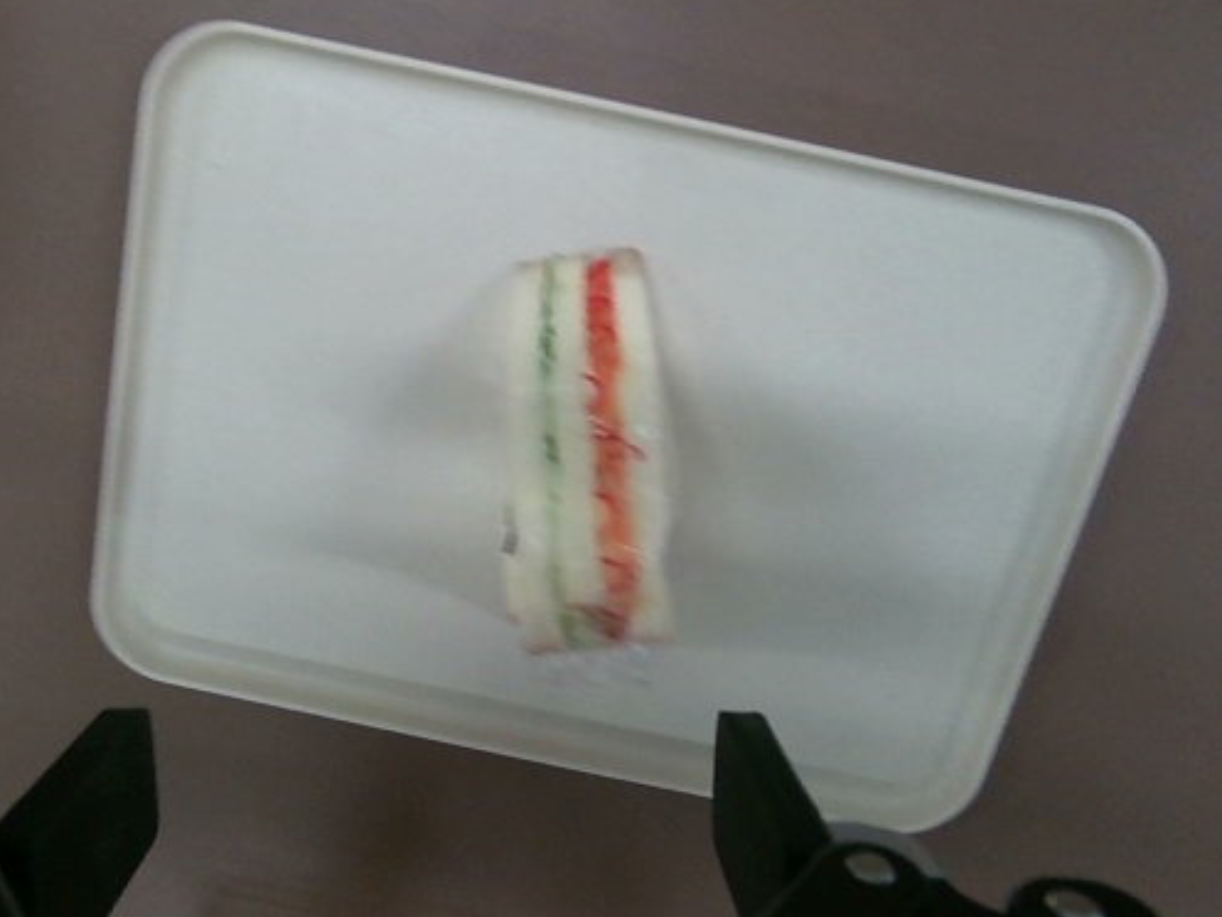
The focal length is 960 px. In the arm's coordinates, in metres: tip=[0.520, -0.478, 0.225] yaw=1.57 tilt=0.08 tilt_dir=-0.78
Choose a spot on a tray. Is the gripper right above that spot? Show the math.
Tray: pixel (261, 308)
Spot straight below the gripper: (502, 465)
Error right in the picture ~ -0.097 m
Error up in the picture ~ 0.047 m
Picture right, in the arm's axes = (cos(yaw), sin(yaw)) = (cos(1.57), sin(1.57)) = (0.001, 1.000)
Picture up, in the arm's axes = (-sin(yaw), cos(yaw)) = (-1.000, 0.001)
Move = error right * picture right + error up * picture up = -0.097 * (0.001, 1.000) + 0.047 * (-1.000, 0.001) = (-0.047, -0.097) m
Target = tip + move = (0.520, -0.478) + (-0.047, -0.097) = (0.473, -0.575) m
Length of the move = sqrt((-0.047)**2 + (-0.097)**2) = 0.108 m
Lined up (within 0.02 m)? 0.108 >= 0.02, so no
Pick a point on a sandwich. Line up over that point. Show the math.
Sandwich: pixel (586, 443)
Spot straight below the gripper: (502, 465)
Error right in the picture ~ 0.028 m
Error up in the picture ~ 0.009 m
Picture right, in the arm's axes = (cos(yaw), sin(yaw)) = (cos(1.57), sin(1.57)) = (0.001, 1.000)
Picture up, in the arm's axes = (-sin(yaw), cos(yaw)) = (-1.000, 0.001)
Move = error right * picture right + error up * picture up = 0.028 * (0.001, 1.000) + 0.009 * (-1.000, 0.001) = (-0.009, 0.028) m
Target = tip + move = (0.520, -0.478) + (-0.009, 0.028) = (0.511, -0.450) m
Length of the move = sqrt((-0.009)**2 + 0.028**2) = 0.029 m
Lined up before the move (within 0.02 m)? 0.029 >= 0.02, so no
